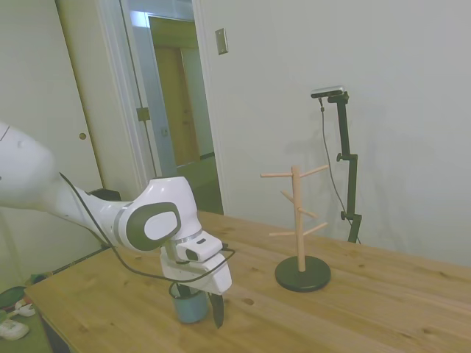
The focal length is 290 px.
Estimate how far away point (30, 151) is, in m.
0.398
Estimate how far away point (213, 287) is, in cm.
58.7
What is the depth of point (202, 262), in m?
0.577
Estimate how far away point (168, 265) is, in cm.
68.4
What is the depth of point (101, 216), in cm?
58.0
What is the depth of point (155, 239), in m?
0.526
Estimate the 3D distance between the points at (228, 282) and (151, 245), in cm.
17.7
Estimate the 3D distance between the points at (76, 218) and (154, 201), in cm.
14.9
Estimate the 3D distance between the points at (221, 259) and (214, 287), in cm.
5.6
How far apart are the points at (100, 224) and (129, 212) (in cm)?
9.7
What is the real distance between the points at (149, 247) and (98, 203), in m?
0.151
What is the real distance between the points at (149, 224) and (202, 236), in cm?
13.6
